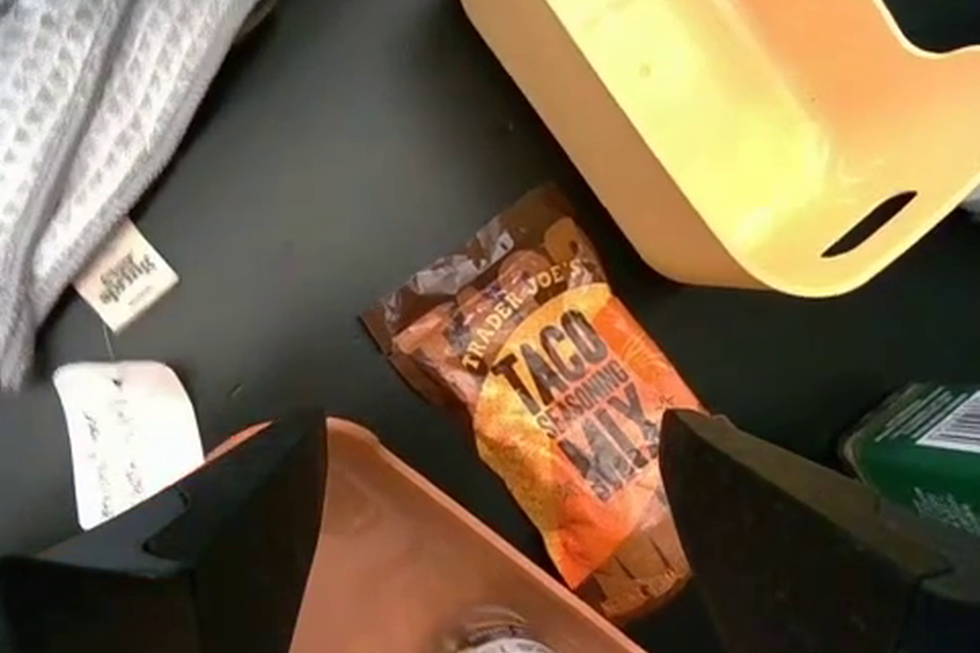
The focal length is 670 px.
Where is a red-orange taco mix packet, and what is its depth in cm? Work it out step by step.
Location: (565, 426)
Edge pixels: (457, 252), (686, 578)
Apparent span = √((686 − 457)² + (578 − 252)²) = 398 px
Actual span ≈ 12.0 cm
Distance = focal length × actual span / apparent span = 670 × 12.0 / 398 = 20.2 cm
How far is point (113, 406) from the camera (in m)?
0.189
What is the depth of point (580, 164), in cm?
20.7
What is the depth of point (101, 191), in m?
0.189
